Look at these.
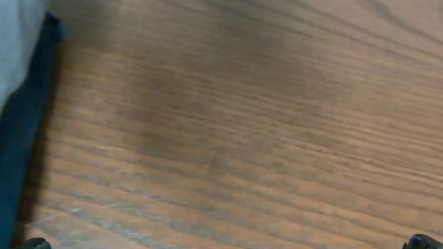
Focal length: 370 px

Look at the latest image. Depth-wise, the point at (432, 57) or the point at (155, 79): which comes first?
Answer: Looks like the point at (155, 79).
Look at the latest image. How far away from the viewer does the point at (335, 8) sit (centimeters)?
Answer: Somewhere near 31.9 centimetres.
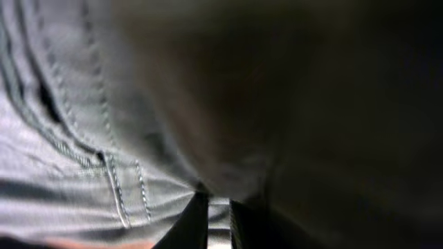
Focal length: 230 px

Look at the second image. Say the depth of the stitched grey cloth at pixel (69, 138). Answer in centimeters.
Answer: About 9.7 centimetres from the camera.
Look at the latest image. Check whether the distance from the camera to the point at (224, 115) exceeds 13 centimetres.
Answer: no
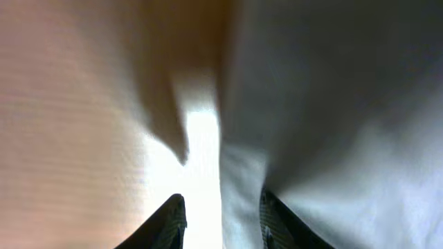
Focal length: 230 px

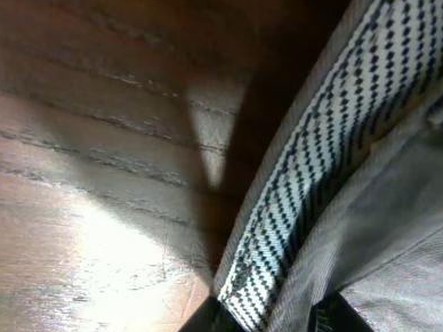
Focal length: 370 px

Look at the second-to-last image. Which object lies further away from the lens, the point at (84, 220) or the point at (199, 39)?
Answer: The point at (84, 220), by depth.
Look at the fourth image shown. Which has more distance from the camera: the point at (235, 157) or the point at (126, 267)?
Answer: The point at (126, 267) is more distant.
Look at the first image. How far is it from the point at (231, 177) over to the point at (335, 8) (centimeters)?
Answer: It comes to 17.4 centimetres.
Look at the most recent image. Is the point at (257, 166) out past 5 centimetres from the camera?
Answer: yes
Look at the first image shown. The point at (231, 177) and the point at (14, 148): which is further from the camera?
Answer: The more distant is the point at (231, 177).
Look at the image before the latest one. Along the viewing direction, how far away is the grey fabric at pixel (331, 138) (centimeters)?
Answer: Estimated at 10.6 centimetres.
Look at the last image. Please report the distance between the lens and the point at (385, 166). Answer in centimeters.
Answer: Roughly 6.9 centimetres.
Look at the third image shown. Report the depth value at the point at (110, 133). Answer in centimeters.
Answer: About 9.5 centimetres.
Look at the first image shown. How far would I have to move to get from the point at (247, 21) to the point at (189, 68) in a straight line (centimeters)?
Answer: approx 6.4 centimetres
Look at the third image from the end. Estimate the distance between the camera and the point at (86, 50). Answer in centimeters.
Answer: Roughly 7.7 centimetres from the viewpoint.
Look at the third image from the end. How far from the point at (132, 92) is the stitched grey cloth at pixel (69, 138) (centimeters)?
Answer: Looks like 3.9 centimetres.
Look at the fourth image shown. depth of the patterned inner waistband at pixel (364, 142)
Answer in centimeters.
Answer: 6.5 centimetres, roughly.
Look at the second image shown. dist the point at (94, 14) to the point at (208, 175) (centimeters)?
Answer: I'd say 7.1 centimetres.
